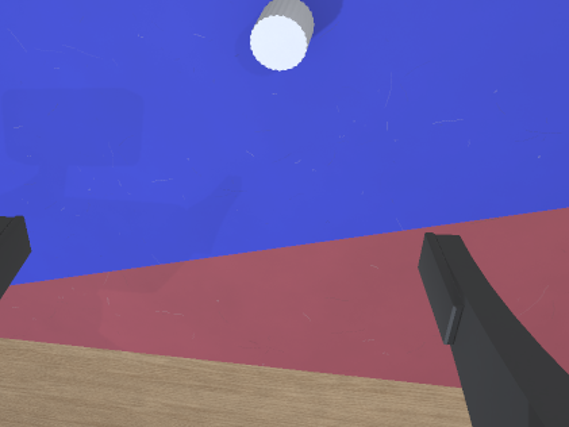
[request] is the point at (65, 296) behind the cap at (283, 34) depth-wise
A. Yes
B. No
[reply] A.
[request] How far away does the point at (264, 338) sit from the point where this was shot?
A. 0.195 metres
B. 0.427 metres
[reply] B.
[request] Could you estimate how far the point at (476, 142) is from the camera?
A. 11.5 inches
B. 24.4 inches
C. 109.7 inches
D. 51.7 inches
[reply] A.
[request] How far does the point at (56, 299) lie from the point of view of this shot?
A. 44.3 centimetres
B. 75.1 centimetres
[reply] A.
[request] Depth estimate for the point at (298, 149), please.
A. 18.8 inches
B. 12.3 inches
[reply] B.
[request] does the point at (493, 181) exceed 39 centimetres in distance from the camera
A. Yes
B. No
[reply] B.
